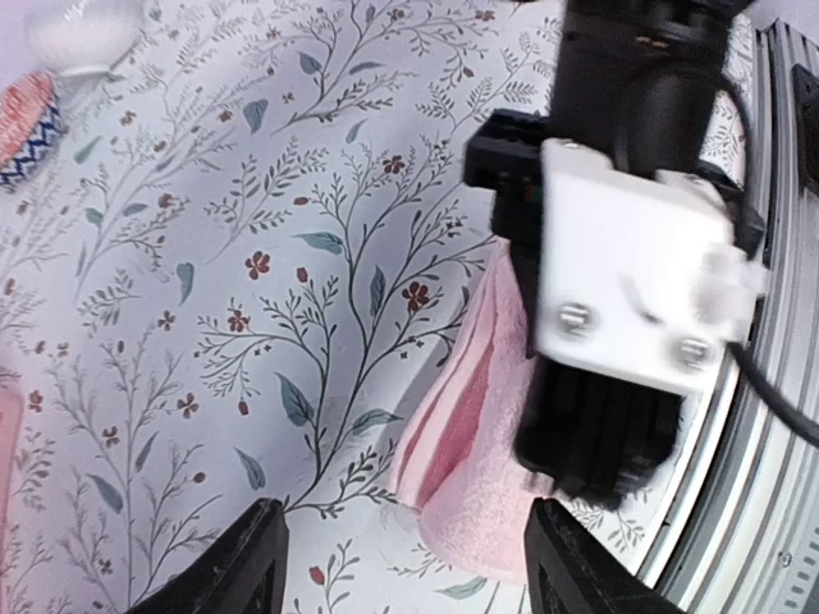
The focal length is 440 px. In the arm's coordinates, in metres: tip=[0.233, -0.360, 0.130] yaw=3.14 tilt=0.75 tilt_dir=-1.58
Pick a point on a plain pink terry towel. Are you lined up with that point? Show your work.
Plain pink terry towel: at (456, 472)
Going straight down, the gripper lands at: (406, 478)
Offset right in the picture ≈ 0.021 m
Offset up in the picture ≈ 0.005 m
Picture right, in the arm's axes = (cos(yaw), sin(yaw)) = (cos(3.14), sin(3.14)) = (-1.000, 0.002)
Picture up, in the arm's axes = (-sin(yaw), cos(yaw)) = (-0.002, -1.000)
Move = offset right * picture right + offset up * picture up = 0.021 * (-1.000, 0.002) + 0.005 * (-0.002, -1.000) = (-0.021, -0.005) m
Target = tip + move = (0.233, -0.360) + (-0.021, -0.005) = (0.212, -0.365) m
Length of the move = sqrt((-0.021)^2 + (-0.005)^2) = 0.022 m
Lined up (within 0.02 m)? 0.022 >= 0.02, so no
